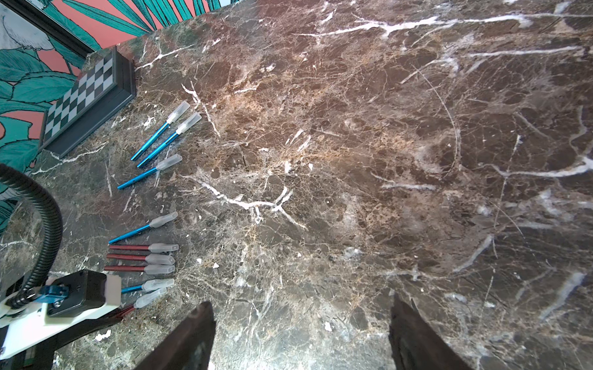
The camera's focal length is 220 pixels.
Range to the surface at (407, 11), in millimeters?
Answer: 275 mm.
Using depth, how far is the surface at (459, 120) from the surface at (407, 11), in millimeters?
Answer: 158 mm.
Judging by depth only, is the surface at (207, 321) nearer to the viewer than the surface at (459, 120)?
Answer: Yep.
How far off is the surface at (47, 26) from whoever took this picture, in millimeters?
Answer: 602 mm.
